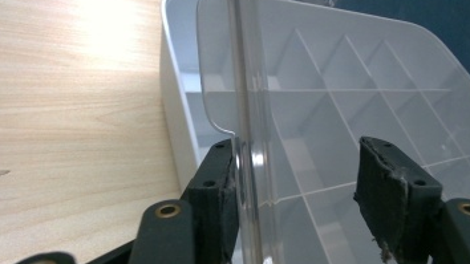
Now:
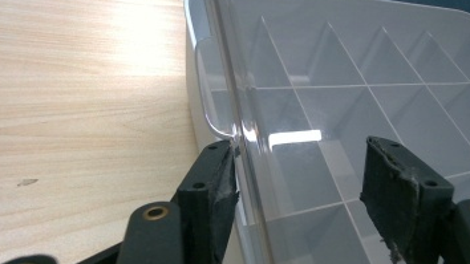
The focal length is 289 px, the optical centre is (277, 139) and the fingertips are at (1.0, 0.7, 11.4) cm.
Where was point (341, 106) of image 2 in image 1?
[305, 108]
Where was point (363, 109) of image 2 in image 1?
[323, 111]
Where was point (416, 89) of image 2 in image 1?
[371, 95]
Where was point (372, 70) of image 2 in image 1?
[333, 76]
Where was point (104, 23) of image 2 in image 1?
[74, 14]
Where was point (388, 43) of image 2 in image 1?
[349, 51]
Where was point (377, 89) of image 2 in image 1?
[337, 94]
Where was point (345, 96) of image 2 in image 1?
[309, 99]
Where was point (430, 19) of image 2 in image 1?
[388, 30]
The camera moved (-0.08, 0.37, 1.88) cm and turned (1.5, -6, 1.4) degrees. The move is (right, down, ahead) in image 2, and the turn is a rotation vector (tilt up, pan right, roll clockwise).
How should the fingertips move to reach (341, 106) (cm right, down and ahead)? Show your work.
In image 1: (305, 108)
Lens distortion: small
Corrected for the turn = (305, 108) rotated by (-1.5, 6, -1.4) degrees = (335, 114)
Shift in y = 114 − 106 = 8 px, too small to triangulate
Estimated depth ≈ 23.1 cm
Right of the camera = (x − centre x) × depth ÷ focal length = (341 − 277) × 23.1 ÷ 289 = 5.1 cm
Down from the camera = (y − centre y) × depth ÷ focal length = (106 − 139) × 23.1 ÷ 289 = -2.6 cm
From the fingertips = (right, down, depth) − fingertips = (5.1, -2.6, 23.1) − (1.0, 0.7, 11.4) = (4.1, -3.3, 11.7) cm
Between the fingers? no
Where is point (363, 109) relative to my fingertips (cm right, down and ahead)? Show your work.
In image 1: (323, 111)
Lens distortion: small
Corrected for the turn = (323, 111) rotated by (-1.5, 6, -1.4) degrees = (354, 117)
Shift in x = 354 − 363 = -9 px, too small to triangulate
Estimated depth ≈ 23.5 cm
Right of the camera = (x − centre x) × depth ÷ focal length = (363 − 277) × 23.5 ÷ 289 = 7.0 cm
Down from the camera = (y − centre y) × depth ÷ focal length = (109 − 139) × 23.5 ÷ 289 = -2.4 cm
From the fingertips = (right, down, depth) − fingertips = (7.0, -2.4, 23.5) − (1.0, 0.7, 11.4) = (6.0, -3.1, 12.1) cm
Between the fingers? no
